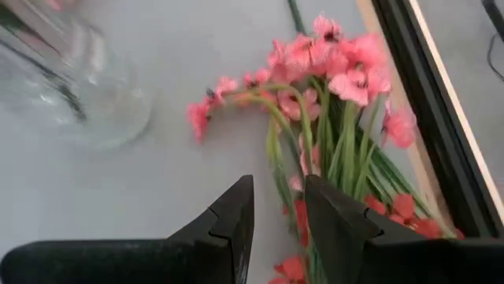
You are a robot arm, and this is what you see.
Operator: With sorted(objs, key=lambda o: -o.x), would the red flower at pixel (403,205) appear after or before a detection at the image's centre column?
Robot: before
Operator: If the camera pans steadily, which direction, right or left, makes the red flower at pixel (403,205) drop out of view soonest?
Robot: left
